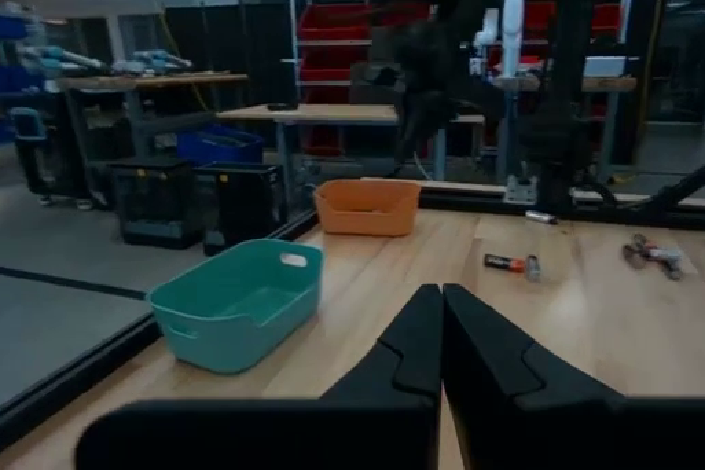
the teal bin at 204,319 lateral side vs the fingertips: Left.
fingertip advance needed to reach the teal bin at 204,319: 8.2 in.
